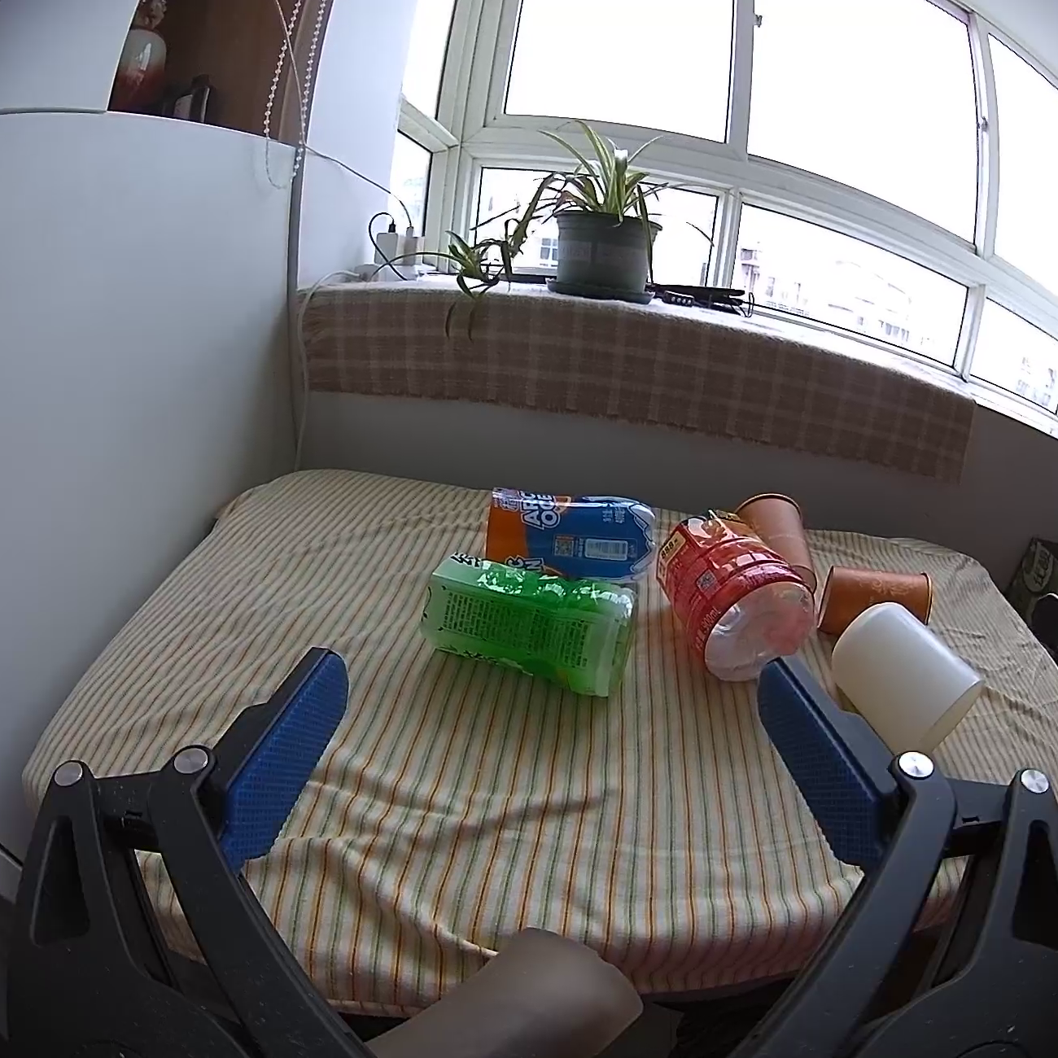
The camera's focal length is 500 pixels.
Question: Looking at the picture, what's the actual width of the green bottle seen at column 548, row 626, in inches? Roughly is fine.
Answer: 2 in, roughly.

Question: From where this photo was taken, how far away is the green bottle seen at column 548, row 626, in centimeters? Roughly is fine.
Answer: I'd estimate 26 cm.

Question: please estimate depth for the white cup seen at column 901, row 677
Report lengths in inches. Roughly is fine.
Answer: Roughly 9 in from the viewpoint.

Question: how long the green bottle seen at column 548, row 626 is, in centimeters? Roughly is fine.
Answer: 12 cm, roughly.

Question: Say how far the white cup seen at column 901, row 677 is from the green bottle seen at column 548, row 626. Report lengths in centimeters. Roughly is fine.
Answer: Around 21 cm, point to point.

